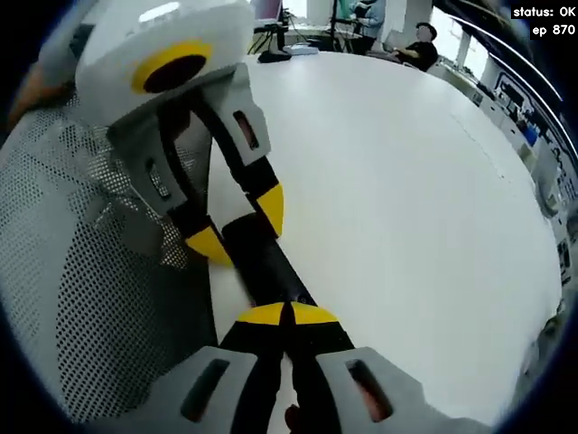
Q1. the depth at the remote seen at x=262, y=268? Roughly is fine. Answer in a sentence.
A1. The depth of the remote seen at x=262, y=268 is 139 mm.

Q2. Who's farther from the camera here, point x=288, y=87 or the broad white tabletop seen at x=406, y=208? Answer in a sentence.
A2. Between the broad white tabletop seen at x=406, y=208 and point x=288, y=87, the one that lies farther from the camera is point x=288, y=87.

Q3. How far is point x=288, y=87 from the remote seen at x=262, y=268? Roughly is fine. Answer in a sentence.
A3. The straight-line distance between point x=288, y=87 and the remote seen at x=262, y=268 is 349 mm.

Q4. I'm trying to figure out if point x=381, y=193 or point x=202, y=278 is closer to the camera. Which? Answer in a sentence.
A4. Comparing how far point x=381, y=193 and point x=202, y=278 are from the camera, the nearer is point x=202, y=278.

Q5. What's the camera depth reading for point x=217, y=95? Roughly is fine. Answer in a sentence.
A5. Point x=217, y=95 lies at roughly 86 mm from the camera.

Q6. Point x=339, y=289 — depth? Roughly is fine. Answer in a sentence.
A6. In camera coordinates, point x=339, y=289 has a depth of 144 mm.

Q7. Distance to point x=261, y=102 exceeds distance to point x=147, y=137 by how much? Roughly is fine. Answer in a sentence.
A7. The depth gap between point x=147, y=137 and the farther point x=261, y=102 is 207 mm.

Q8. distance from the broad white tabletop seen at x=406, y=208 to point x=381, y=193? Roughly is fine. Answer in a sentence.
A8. The direct distance between the broad white tabletop seen at x=406, y=208 and point x=381, y=193 works out to 34 mm.

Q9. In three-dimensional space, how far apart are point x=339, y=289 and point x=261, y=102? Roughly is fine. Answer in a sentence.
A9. The vector from point x=339, y=289 to point x=261, y=102 has a length of 305 mm.

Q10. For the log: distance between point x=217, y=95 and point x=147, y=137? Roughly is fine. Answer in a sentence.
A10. Point x=147, y=137 lies at a distance from point x=217, y=95 of about 46 mm.

